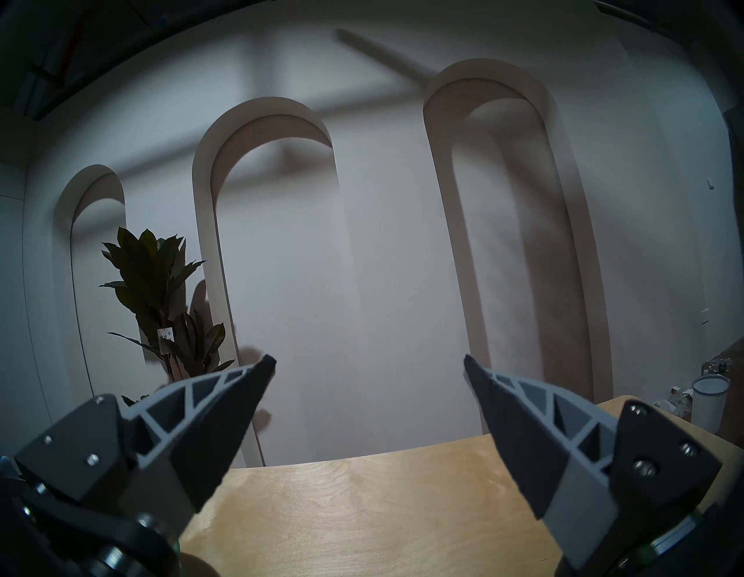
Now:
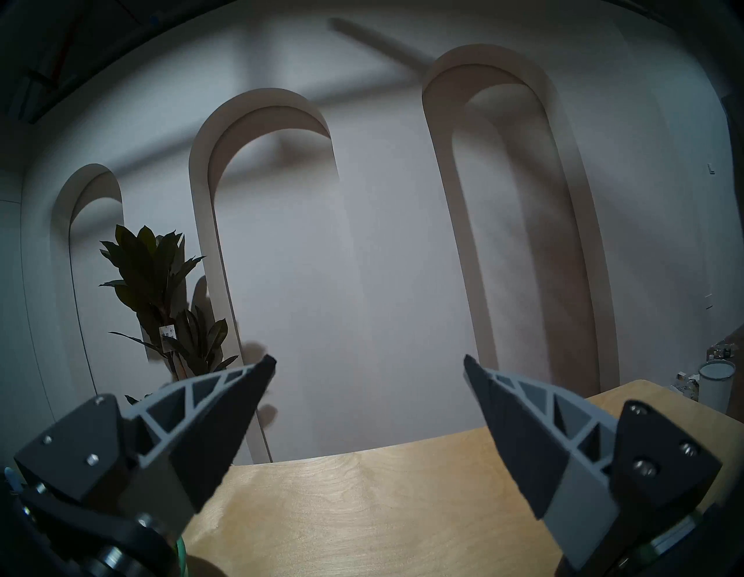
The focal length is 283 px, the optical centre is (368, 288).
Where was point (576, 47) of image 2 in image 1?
[578, 62]
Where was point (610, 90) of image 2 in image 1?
[610, 105]
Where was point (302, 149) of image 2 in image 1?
[305, 158]
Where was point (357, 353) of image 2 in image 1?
[352, 360]
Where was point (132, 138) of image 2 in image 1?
[137, 141]
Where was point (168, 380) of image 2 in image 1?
[165, 382]
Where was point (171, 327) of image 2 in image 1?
[169, 330]
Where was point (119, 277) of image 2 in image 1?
[119, 278]
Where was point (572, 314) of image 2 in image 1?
[567, 327]
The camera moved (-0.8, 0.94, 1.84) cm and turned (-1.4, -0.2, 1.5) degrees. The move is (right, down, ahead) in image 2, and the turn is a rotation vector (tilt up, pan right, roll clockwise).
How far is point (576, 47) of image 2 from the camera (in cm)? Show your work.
Same point in image 1: (578, 62)
Lens distortion: too large to triangulate
Depth ~ 134.1 cm
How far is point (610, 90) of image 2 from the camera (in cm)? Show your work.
Same point in image 1: (610, 105)
Lens distortion: too large to triangulate
Depth ~ 133.7 cm
